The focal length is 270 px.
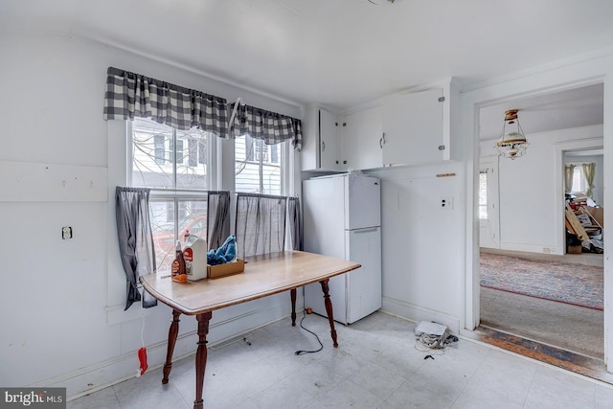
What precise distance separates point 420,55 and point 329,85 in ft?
2.84

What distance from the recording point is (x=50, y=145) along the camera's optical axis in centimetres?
172

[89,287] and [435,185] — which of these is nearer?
[89,287]

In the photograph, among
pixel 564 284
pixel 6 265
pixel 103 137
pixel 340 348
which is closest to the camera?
pixel 6 265

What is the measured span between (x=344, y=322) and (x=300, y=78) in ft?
7.90

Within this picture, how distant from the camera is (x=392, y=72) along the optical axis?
93.8 inches

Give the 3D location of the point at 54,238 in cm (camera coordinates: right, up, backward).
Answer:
(-159, -22, -173)

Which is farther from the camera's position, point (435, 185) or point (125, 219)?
point (435, 185)

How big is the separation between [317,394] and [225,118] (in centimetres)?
228

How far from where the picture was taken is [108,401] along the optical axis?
1.72 meters

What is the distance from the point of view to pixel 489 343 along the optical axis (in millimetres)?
2404

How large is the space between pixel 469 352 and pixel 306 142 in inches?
100

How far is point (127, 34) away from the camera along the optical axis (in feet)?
5.96

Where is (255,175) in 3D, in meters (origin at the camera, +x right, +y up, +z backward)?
(-0.53, 0.30, -2.83)

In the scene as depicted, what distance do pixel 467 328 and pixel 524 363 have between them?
0.51 metres

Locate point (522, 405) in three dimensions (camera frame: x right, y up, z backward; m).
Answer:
(1.33, -1.24, -1.69)

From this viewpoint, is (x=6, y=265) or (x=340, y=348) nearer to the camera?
(x=6, y=265)

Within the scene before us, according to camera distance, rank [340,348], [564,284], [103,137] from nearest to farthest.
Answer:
[103,137], [340,348], [564,284]

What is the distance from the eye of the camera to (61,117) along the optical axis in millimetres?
1763

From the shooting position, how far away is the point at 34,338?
5.46 feet

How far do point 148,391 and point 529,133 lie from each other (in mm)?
7195

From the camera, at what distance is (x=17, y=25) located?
1602 mm

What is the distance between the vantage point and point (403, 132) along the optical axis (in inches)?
106
